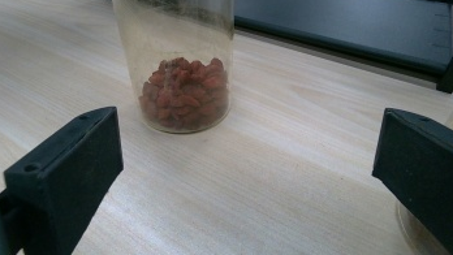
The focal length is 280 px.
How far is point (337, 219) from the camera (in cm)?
13.4
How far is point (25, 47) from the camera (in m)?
0.269
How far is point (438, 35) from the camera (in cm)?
27.0
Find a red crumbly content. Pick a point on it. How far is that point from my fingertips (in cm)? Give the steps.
Where the fingertips would meet: pixel (243, 115), depth ≈ 11.2 cm
Red crumbly content: pixel (184, 99), depth ≈ 16.4 cm
Ahead = object depth - fingertip depth = 16.4 - 11.2 = 5.2 cm
Right of the fingertips ≈ -3.0 cm
Down from the fingertips ≈ -0.6 cm
Straight-line distance = sqrt(ahead^2 + right^2 + down^2) = sqrt(5.2^2 + (-3.0)^2 + (-0.6)^2) = 6.0 cm
